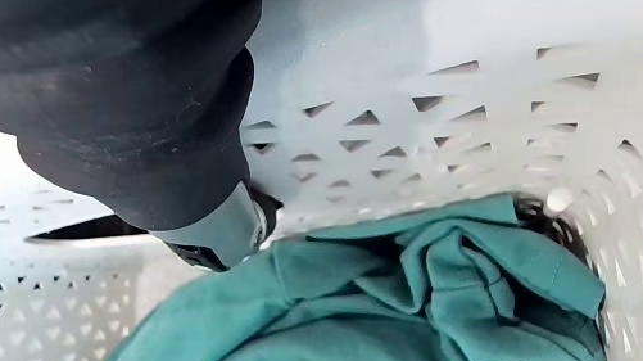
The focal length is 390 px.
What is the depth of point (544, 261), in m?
0.149
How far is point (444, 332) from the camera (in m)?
0.153
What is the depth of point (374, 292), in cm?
16.7
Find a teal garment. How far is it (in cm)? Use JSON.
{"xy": [410, 325], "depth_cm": 16.3}
